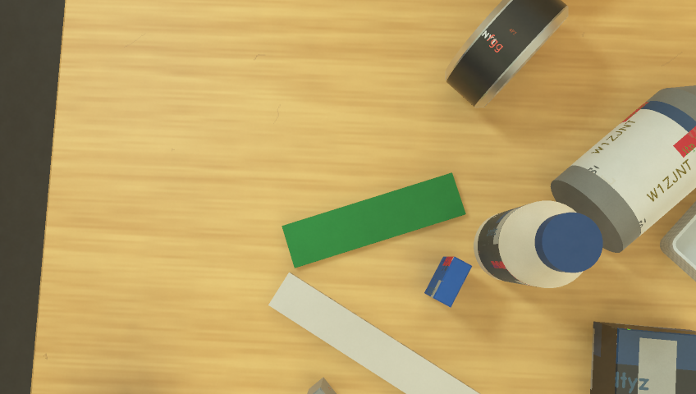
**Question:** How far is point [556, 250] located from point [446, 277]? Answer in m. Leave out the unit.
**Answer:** 0.092

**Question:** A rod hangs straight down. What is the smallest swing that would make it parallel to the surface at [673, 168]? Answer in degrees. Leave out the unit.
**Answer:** 77

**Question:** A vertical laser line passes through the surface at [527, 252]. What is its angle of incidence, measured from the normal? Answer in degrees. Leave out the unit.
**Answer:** 66

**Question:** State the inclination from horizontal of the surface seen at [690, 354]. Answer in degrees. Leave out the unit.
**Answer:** 0

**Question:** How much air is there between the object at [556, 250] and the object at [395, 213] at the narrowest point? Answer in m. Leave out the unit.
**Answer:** 0.013

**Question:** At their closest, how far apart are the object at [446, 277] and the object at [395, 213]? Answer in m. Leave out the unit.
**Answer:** 0.023

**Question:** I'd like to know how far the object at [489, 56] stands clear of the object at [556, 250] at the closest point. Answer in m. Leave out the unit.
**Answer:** 0.070

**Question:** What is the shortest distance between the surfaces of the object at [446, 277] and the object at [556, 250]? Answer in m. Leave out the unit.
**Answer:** 0.013

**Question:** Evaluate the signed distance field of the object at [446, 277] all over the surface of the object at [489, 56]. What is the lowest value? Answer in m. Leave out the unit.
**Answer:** 0.100

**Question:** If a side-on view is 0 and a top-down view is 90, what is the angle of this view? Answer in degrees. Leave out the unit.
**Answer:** 84

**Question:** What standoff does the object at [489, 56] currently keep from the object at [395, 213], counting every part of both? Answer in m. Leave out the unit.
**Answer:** 0.048

